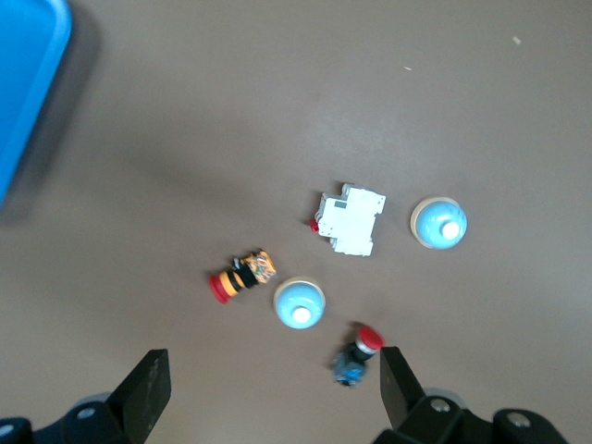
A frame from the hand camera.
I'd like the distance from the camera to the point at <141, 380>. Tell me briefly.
Maybe 12.2cm.
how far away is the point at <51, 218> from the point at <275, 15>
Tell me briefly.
Approximately 34.5cm.
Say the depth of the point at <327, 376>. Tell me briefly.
Depth: 50.3cm.
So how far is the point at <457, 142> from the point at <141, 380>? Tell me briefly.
About 42.0cm.
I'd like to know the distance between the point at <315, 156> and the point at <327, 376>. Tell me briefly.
Best guess: 30.7cm.
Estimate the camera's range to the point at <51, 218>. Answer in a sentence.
Its depth is about 41.7cm.
